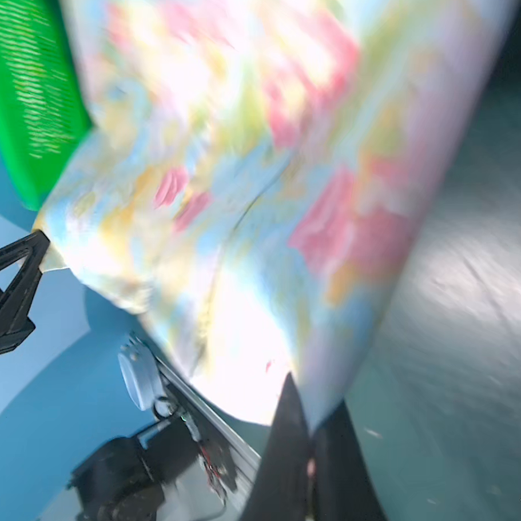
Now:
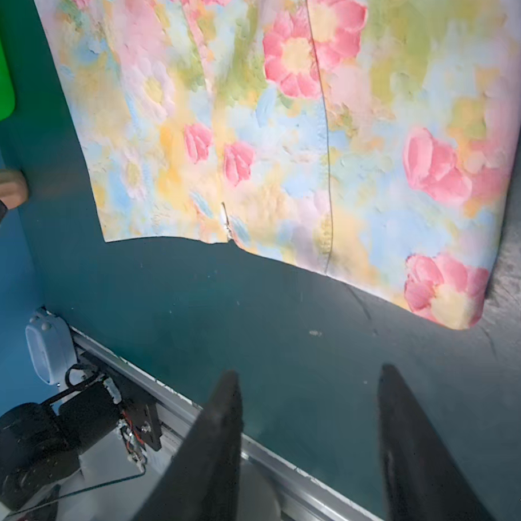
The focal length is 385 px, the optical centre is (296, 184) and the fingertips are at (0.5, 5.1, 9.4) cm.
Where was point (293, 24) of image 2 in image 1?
[291, 67]
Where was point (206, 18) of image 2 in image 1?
[218, 62]
